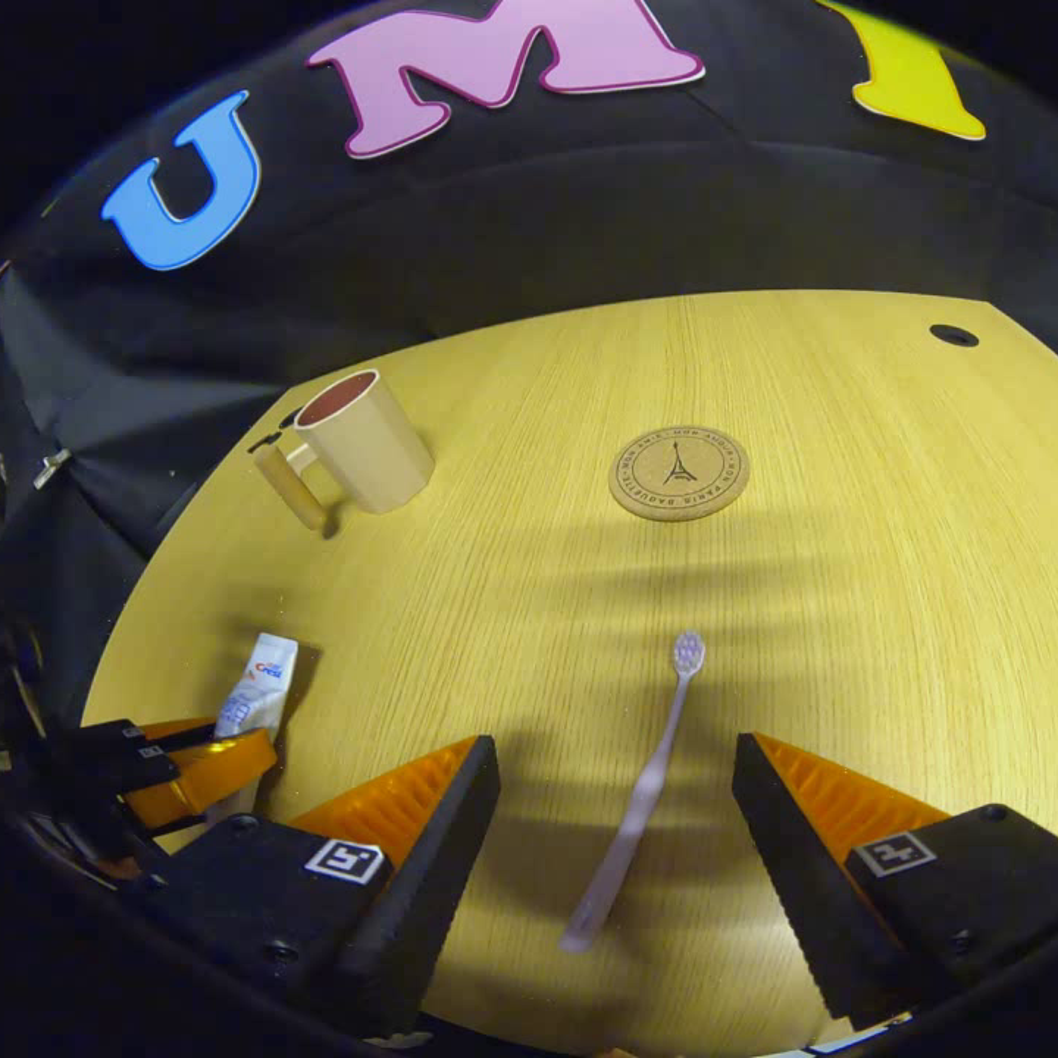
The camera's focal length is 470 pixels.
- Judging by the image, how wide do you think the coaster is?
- 88 mm
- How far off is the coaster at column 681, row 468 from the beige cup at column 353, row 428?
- 229 mm
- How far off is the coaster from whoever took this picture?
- 299 mm
